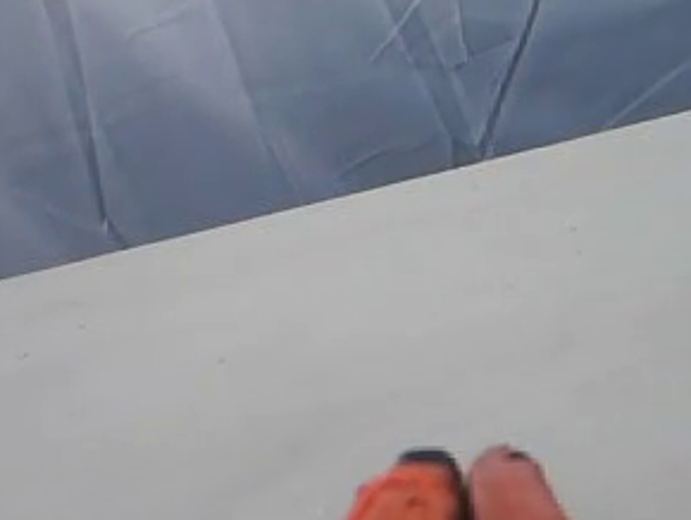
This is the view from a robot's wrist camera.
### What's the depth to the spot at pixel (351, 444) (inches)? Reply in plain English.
The photo places the spot at pixel (351, 444) at a depth of 21.8 inches.

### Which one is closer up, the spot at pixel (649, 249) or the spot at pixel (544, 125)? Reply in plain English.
For the spot at pixel (649, 249) versus the spot at pixel (544, 125), closer to the camera is the spot at pixel (649, 249).

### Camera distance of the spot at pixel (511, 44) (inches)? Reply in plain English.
The camera is separated from the spot at pixel (511, 44) by 32.4 inches.

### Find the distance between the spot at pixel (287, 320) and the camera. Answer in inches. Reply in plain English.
The photo places the spot at pixel (287, 320) at a depth of 25.0 inches.

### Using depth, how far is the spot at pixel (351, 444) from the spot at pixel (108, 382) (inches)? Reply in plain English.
Taking depth into account, the spot at pixel (351, 444) and the spot at pixel (108, 382) are 5.8 inches apart.

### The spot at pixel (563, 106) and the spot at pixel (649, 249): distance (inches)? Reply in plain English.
The actual distance between the spot at pixel (563, 106) and the spot at pixel (649, 249) is close to 10.4 inches.

